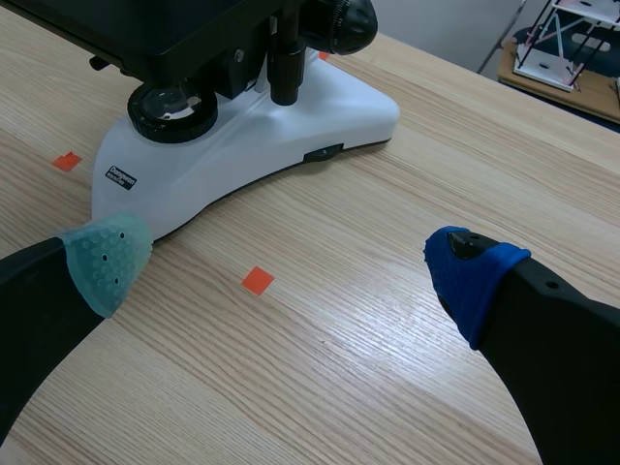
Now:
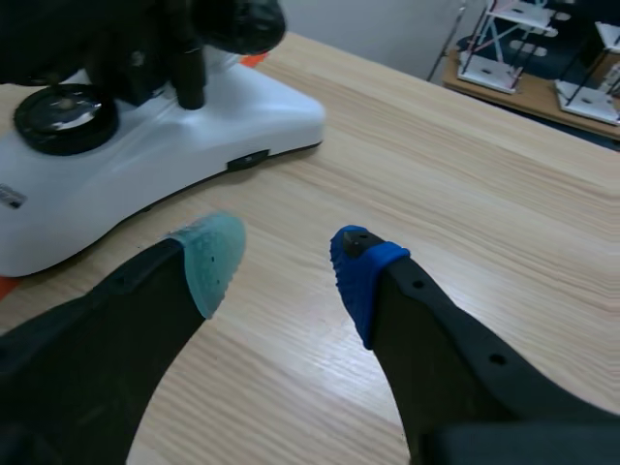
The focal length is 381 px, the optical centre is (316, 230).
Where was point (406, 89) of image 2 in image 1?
[472, 88]
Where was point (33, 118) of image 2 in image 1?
[146, 108]
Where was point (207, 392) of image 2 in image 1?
[287, 366]
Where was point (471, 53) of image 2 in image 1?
[530, 47]
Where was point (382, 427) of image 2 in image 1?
[445, 412]
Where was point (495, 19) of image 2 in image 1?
[559, 12]
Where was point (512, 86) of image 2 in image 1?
[571, 83]
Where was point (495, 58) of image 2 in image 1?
[556, 53]
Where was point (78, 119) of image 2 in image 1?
[184, 111]
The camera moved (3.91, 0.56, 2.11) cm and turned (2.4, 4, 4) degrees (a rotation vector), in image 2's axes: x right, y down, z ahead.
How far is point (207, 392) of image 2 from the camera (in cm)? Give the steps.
Match in image 1: (287, 366)
Lens distortion: small
Without the rotation = (287, 366) rotated by (-2.4, -4, -4) degrees = (270, 388)
Parallax in x = 270 - 207 = 63 px
Pixels from centre = 270 - 316 = -46 px
Depth = (focal length * move right - pixels from centre * move ahead) / parallax = (381 * 3.91 - (-46) * 2.11) / 63 = (1489.71 - (-97.06)) / 63 = 1586.77 / 63 = 25.2 cm
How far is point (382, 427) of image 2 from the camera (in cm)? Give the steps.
Match in image 1: (445, 412)
Lens distortion: small
Without the rotation = (445, 412) rotated by (-2.4, -4, -4) degrees = (431, 419)
Parallax in x = 431 - 382 = 49 px
Pixels from centre = 431 - 316 = 115 px
Depth = (focal length * move right - pixels from centre * move ahead) / parallax = (381 * 3.91 - 115 * 2.11) / 49 = (1489.71 - 242.65) / 49 = 1247.06 / 49 = 25.5 cm
